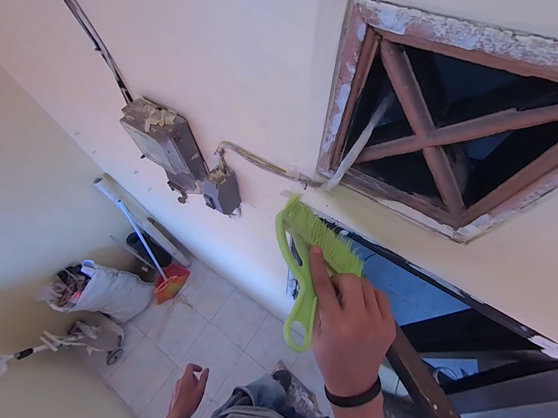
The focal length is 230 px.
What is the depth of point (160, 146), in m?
0.490
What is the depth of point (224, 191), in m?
0.509
